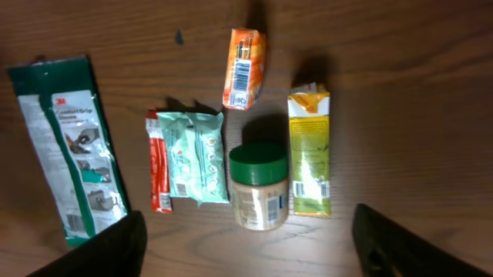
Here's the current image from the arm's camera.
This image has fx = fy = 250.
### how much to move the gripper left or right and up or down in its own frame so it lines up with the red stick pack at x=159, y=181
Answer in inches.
4.7 in to the left, then 5.1 in down.

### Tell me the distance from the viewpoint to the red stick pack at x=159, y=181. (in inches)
Approximately 13.6 in.

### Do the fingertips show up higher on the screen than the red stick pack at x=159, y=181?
No.

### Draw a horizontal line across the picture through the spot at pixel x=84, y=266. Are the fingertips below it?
No.

